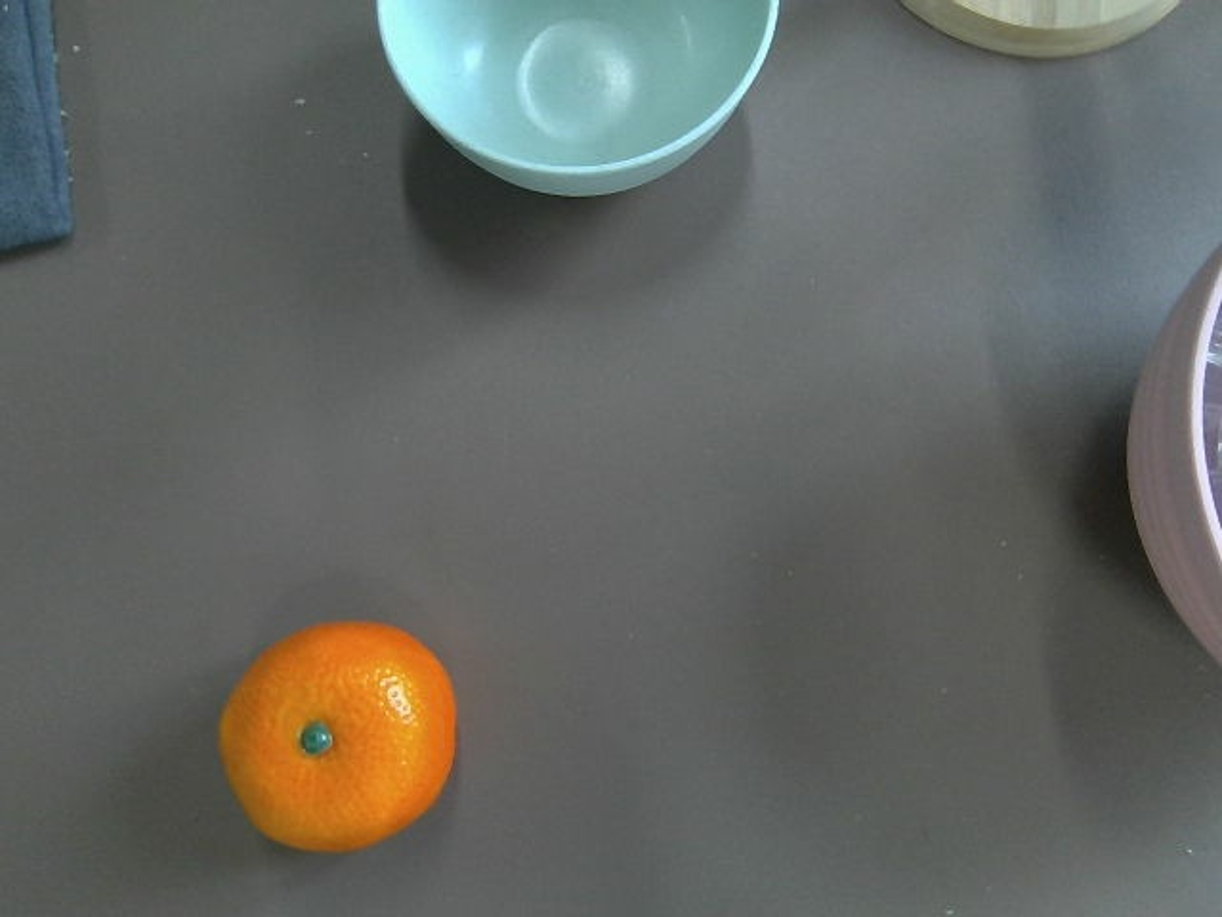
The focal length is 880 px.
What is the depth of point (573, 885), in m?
0.306
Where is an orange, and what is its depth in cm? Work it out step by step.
Pixel: (337, 725)
Edge pixels: (220, 737), (455, 737)
Size in pixels = 455 − 220 = 235 px
Physical size ≈ 7.1 cm
Depth = focal length × physical size / size in pixels = 880 × 7.1 / 235 = 26.6 cm
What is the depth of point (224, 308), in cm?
34.3
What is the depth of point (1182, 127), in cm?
34.4
